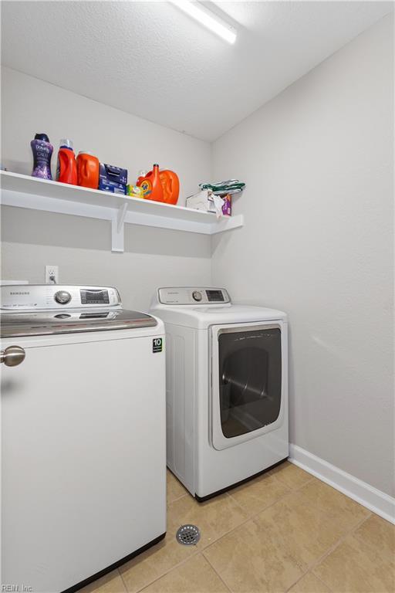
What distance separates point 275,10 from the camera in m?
1.34

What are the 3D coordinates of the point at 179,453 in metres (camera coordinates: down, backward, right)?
(0.92, -1.61, -0.11)

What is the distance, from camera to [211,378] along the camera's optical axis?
1.44 m

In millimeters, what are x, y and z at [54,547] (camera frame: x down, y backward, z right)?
(867, -953, -496)

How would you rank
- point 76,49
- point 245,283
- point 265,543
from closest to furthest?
point 265,543
point 76,49
point 245,283

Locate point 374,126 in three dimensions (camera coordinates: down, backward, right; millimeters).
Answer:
(-866, -1400, 902)

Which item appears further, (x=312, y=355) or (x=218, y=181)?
(x=218, y=181)

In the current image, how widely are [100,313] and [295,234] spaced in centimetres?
130

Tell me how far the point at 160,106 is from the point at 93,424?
213 centimetres

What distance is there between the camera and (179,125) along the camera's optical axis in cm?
226

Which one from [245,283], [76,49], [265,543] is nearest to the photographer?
[265,543]

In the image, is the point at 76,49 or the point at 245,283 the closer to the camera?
the point at 76,49

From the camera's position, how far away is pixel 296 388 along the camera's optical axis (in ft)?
5.90

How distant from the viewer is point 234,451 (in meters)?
1.53

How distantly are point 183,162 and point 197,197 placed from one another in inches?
16.4

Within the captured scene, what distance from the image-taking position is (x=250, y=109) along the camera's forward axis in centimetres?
208

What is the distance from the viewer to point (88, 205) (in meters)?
1.89

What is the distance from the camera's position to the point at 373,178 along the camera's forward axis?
141cm

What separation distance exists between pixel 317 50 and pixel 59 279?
2.05m

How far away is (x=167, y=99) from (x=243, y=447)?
2.34 m

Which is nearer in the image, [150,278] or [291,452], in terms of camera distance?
[291,452]

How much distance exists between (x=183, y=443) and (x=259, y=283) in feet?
3.91

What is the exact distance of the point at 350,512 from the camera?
54.9 inches
